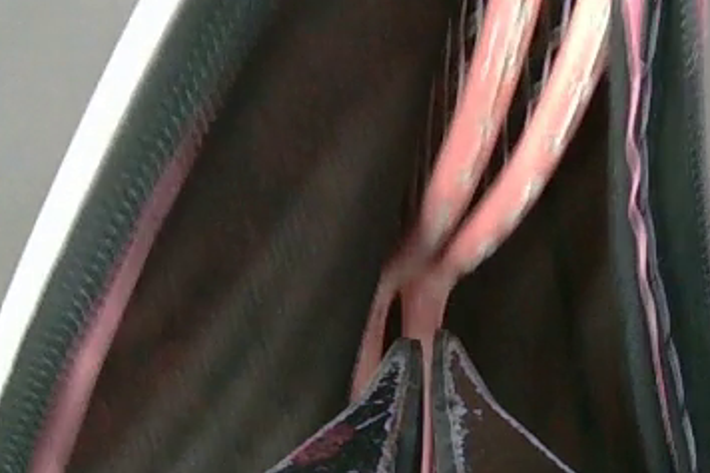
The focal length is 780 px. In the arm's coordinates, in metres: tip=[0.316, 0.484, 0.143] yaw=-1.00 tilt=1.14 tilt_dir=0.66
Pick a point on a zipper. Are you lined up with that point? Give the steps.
Zipper: pixel (136, 156)
Where the gripper would land, going straight down: (499, 398)
Error right in the image ≈ -0.019 m
Error up in the image ≈ 0.013 m
Image right, in the arm's axes = (cos(yaw), sin(yaw)) = (cos(-1.00), sin(-1.00)) = (0.540, -0.841)
Image up, in the arm's axes = (-sin(yaw), cos(yaw)) = (0.841, 0.540)
Move = error right × image right + error up × image up = -0.019 × (0.540, -0.841) + 0.013 × (0.841, 0.540) = (0.001, 0.023) m
Goal = tip + move = (0.316, 0.484) + (0.001, 0.023) = (0.317, 0.507) m
Length of the move = √(0.001² + 0.023²) = 0.023 m
Lined up (within 0.02 m)? 0.023 ≥ 0.02, so no
